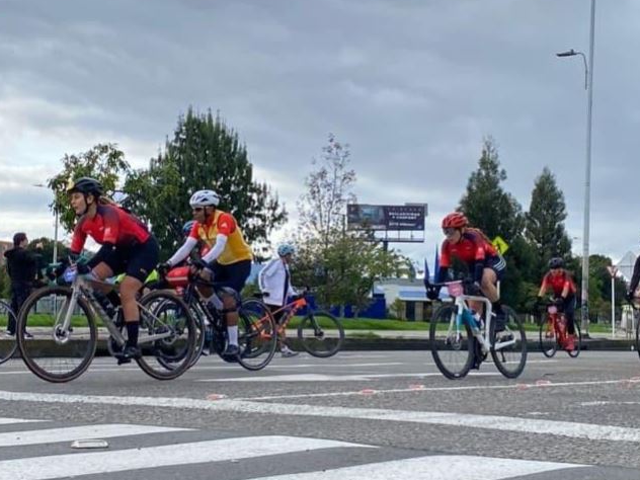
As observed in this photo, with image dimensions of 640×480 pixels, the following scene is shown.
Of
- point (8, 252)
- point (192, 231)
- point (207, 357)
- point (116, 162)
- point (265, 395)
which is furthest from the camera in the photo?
point (116, 162)

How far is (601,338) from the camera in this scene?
33918 millimetres

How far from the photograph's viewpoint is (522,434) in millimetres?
6358

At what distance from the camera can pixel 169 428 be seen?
6.38 meters

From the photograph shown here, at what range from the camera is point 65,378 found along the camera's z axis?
951cm

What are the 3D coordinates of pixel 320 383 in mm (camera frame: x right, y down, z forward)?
(4, 1229, 9823)

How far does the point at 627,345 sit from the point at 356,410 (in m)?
25.1

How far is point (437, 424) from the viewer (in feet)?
22.1

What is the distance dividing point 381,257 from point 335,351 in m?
34.9

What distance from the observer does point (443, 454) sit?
18.3ft

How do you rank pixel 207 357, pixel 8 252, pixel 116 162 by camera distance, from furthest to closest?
1. pixel 116 162
2. pixel 8 252
3. pixel 207 357

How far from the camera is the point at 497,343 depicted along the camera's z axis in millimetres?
11307

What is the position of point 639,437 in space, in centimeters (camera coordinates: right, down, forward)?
(177, 110, 636)

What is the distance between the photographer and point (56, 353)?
381 inches

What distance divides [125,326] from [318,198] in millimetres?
39317

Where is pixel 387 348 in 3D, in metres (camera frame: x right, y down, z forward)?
(1.43, 2.32, 24.39)

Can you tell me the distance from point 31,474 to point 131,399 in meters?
3.06

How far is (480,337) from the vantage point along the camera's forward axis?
11057 mm

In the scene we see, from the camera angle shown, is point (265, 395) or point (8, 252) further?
point (8, 252)

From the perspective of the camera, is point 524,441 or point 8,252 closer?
point 524,441

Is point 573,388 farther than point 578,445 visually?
Yes

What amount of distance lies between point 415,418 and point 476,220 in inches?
2716

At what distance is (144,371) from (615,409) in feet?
13.7
